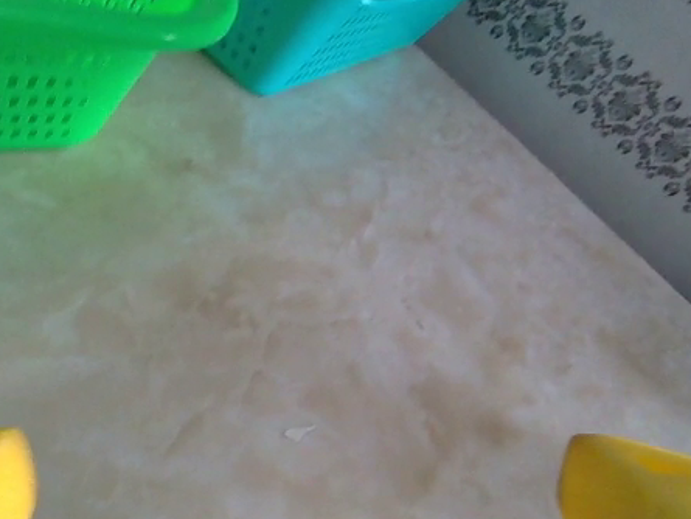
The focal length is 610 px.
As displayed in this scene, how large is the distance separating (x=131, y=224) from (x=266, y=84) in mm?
160

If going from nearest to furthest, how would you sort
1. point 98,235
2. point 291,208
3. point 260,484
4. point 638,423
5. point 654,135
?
point 260,484
point 98,235
point 291,208
point 638,423
point 654,135

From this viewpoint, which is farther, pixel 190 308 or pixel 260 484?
pixel 190 308

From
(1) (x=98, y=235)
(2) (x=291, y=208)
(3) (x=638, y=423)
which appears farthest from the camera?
(3) (x=638, y=423)

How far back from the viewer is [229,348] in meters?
0.261

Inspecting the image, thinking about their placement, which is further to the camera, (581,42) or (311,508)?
(581,42)

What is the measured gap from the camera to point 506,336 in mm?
383

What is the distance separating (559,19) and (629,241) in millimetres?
238

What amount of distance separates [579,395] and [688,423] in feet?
0.348

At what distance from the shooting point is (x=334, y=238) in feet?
1.147

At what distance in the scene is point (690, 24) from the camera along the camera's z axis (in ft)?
1.880

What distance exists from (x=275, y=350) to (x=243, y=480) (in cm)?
6.4

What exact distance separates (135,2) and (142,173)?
83 millimetres

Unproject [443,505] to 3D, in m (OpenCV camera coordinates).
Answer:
(0.042, 0.106, 0.272)

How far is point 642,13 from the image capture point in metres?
0.590

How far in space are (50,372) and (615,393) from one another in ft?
1.127

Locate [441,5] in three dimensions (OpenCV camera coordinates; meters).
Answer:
(0.079, -0.210, 0.507)

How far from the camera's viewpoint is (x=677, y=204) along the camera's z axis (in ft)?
2.045

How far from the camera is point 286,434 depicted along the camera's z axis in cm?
25.0

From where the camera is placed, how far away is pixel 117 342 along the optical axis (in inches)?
9.14

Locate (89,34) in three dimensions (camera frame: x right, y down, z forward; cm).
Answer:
(-8.3, -7.3, 18.9)

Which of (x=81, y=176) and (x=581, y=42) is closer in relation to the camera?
(x=81, y=176)

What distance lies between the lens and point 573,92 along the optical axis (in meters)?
0.643
